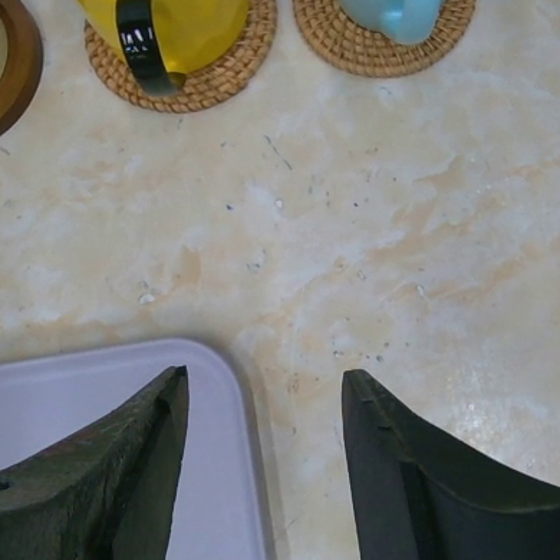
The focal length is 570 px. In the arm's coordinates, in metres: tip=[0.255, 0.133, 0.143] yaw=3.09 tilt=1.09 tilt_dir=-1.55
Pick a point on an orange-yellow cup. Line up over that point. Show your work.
Orange-yellow cup: at (158, 9)
Where the gripper would land: (302, 405)
Offset right in the image ≈ -0.054 m
Offset up in the image ≈ 0.162 m
Image right, in the arm's axes = (cos(yaw), sin(yaw)) = (cos(3.09), sin(3.09)) = (-0.999, 0.052)
Image up, in the arm's axes = (-sin(yaw), cos(yaw)) = (-0.052, -0.999)
Move = offset right × image right + offset up × image up = -0.054 × (-0.999, 0.052) + 0.162 × (-0.052, -0.999) = (0.046, -0.165) m
New position = tip + move = (0.255, 0.133) + (0.046, -0.165) = (0.301, -0.032) m
Distance to move = √(0.046² + (-0.165)²) = 0.171 m
Lined up already (within 0.02 m)? 0.171 ≥ 0.02, so no
